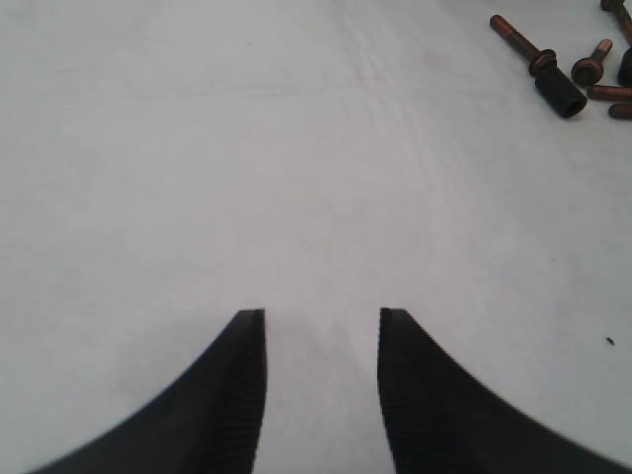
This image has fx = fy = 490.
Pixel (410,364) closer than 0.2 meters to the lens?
yes
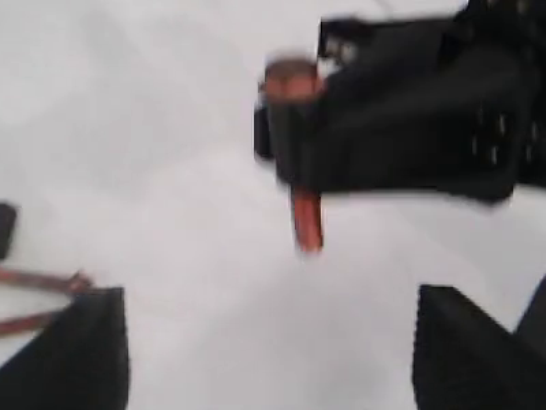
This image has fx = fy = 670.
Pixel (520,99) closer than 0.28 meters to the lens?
yes
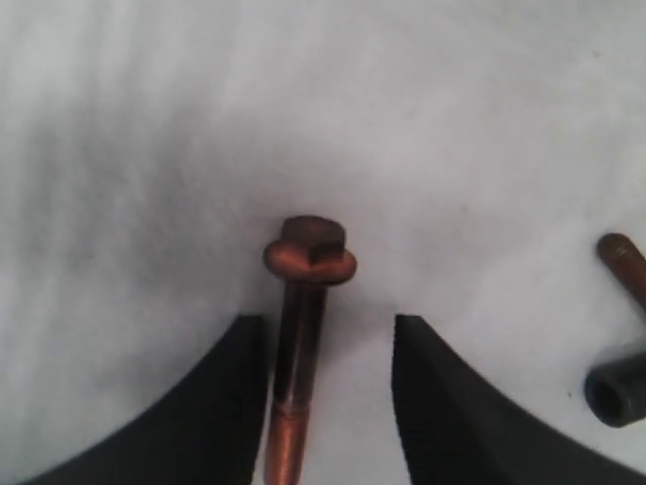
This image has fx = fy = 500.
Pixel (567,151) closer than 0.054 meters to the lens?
no
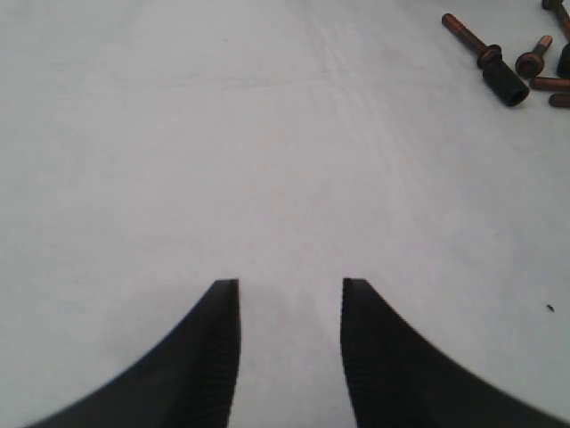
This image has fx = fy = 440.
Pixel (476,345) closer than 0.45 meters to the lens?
yes
